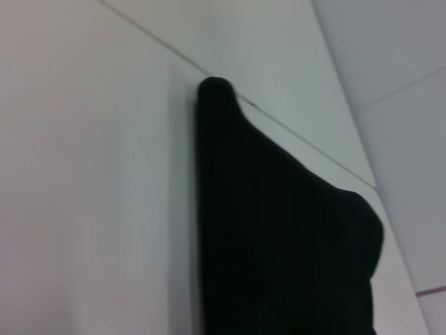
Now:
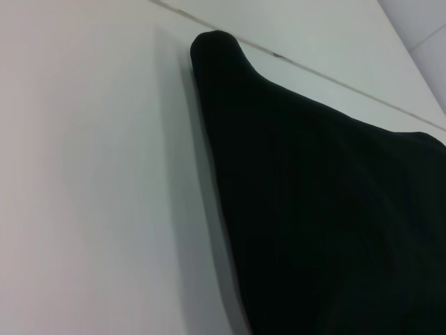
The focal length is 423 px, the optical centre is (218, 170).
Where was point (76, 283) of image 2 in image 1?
[106, 263]
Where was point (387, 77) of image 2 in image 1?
[331, 133]
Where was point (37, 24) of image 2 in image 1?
[90, 58]
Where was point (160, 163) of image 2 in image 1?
[163, 182]
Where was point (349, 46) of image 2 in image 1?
[306, 102]
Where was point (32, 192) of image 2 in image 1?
[82, 191]
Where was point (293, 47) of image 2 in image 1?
[264, 98]
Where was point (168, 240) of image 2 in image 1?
[165, 242]
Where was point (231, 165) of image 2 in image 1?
[211, 191]
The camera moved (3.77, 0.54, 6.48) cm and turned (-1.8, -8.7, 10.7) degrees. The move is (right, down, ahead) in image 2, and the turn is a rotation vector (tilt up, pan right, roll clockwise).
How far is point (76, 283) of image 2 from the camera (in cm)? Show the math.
In image 1: (106, 263)
Lens distortion: small
With the camera's turn undone = (106, 263) rotated by (1.8, 8.7, -10.7) degrees = (190, 260)
Shift in x = 190 - 76 = 114 px
Pixels from centre = 190 - 218 = -28 px
Depth = (focal length · move right - pixels from centre · move ahead) / shift = (423 · 3.77 - (-28) · 6.48) / 114 = (1594.71 - (-181.44)) / 114 = 1776.15 / 114 = 15.6 cm
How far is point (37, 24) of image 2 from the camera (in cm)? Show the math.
In image 1: (90, 58)
Lens distortion: small
With the camera's turn undone = (90, 58) rotated by (1.8, 8.7, -10.7) degrees = (137, 67)
Shift in x = 137 - 37 = 100 px
Pixels from centre = 137 - 218 = -81 px
Depth = (focal length · move right - pixels from centre · move ahead) / shift = (423 · 3.77 - (-81) · 6.48) / 100 = (1594.71 - (-524.88)) / 100 = 2119.59 / 100 = 21.2 cm
